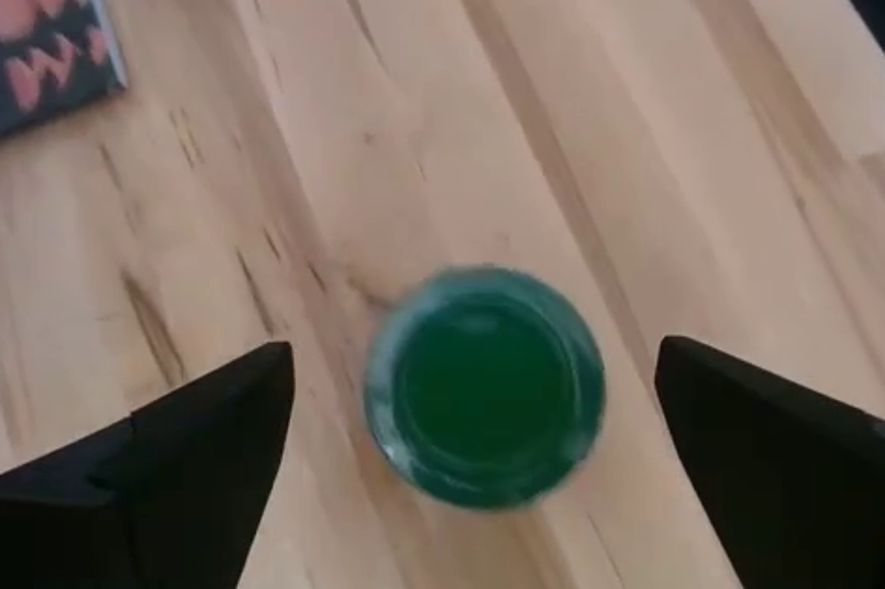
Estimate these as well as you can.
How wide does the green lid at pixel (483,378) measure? approx. 4.3 centimetres
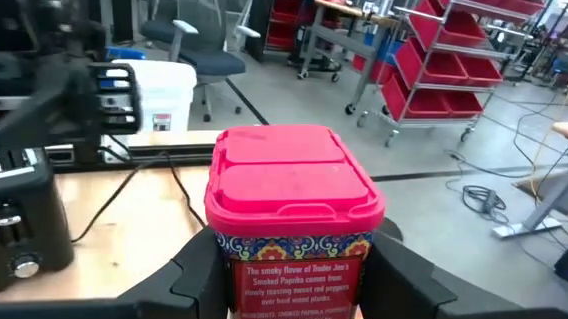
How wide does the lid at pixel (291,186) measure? approx. 4.2 centimetres
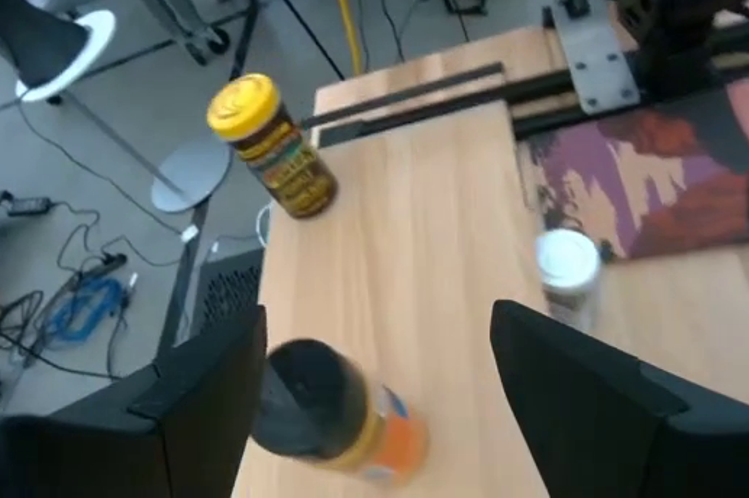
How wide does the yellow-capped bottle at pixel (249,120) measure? approx. 4.3 centimetres
